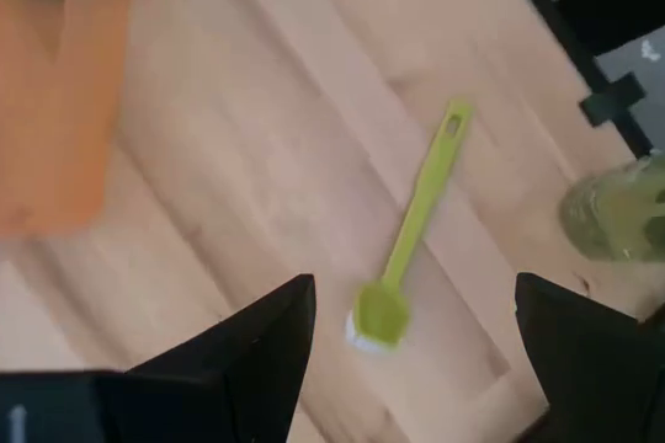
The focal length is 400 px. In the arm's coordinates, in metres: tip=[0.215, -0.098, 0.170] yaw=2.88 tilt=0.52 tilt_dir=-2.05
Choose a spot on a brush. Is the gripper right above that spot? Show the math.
Brush: pixel (410, 240)
Going straight down, the gripper lands at: (369, 292)
Gap right in the image ≈ 0.033 m
Gap up in the image ≈ 0.037 m
Image right, in the arm's axes = (cos(yaw), sin(yaw)) = (cos(2.88), sin(2.88)) = (-0.966, 0.259)
Image up, in the arm's axes = (-sin(yaw), cos(yaw)) = (-0.259, -0.966)
Move = gap right × image right + gap up × image up = 0.033 × (-0.966, 0.259) + 0.037 × (-0.259, -0.966) = (-0.041, -0.027) m
Goal = tip + move = (0.215, -0.098) + (-0.041, -0.027) = (0.174, -0.125) m
Distance to move = √((-0.041)² + (-0.027)²) = 0.049 m
Lined up (within 0.02 m)? 0.049 ≥ 0.02, so no
